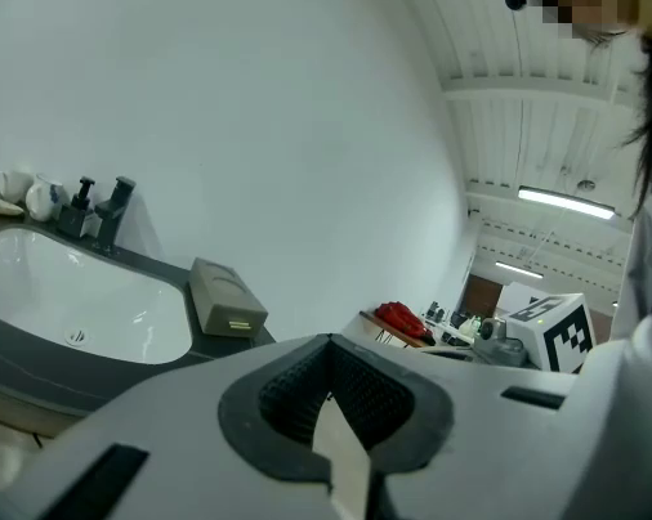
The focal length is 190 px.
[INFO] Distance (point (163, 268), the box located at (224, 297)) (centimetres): 28
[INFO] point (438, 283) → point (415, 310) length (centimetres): 84
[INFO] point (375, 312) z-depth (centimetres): 148
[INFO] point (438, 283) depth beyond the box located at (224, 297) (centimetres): 250
